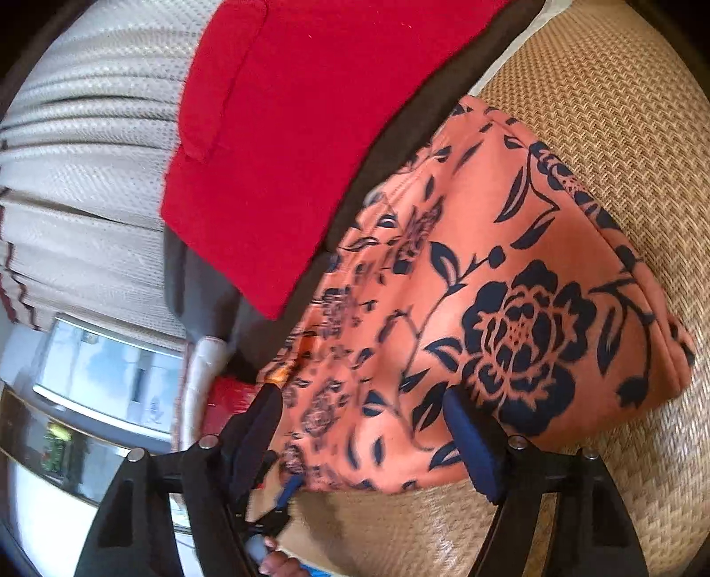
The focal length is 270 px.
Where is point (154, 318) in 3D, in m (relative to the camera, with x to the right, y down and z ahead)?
(-1.115, 0.036, 1.187)

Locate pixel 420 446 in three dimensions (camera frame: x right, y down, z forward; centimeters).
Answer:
(3.8, 8.3, 15.1)

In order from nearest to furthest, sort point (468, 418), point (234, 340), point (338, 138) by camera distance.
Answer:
point (468, 418), point (338, 138), point (234, 340)

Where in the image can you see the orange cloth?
(501,310)

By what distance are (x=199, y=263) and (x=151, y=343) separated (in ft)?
2.977

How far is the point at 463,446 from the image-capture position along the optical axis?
0.089 meters

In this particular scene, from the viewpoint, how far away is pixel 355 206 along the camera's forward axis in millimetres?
443

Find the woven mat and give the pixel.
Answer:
[621,111]

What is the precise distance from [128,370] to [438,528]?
1.636 metres

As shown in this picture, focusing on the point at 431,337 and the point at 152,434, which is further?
the point at 152,434

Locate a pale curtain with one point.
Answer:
(89, 147)

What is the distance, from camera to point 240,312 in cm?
71.4

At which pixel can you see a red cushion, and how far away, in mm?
(310, 111), 360 mm

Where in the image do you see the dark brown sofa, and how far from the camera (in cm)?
[399,129], 34.0 cm

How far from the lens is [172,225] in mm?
631

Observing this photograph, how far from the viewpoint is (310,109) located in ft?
1.174

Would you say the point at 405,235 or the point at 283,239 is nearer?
the point at 405,235

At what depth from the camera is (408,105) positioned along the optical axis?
1.024 ft

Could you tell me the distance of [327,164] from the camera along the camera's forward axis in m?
0.411

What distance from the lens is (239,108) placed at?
38.6cm

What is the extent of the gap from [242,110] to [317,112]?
173 millimetres

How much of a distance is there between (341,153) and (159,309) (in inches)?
50.73
